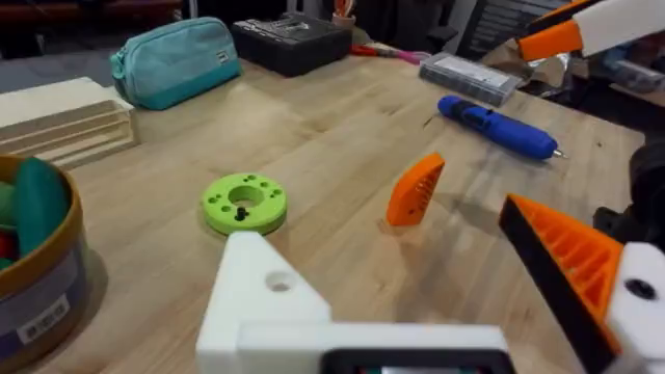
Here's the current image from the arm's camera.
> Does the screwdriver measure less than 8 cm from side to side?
yep
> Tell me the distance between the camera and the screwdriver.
approx. 59.7 cm
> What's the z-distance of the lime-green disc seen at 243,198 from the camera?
approx. 42.7 cm
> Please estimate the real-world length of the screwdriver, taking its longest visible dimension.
approx. 22.9 cm
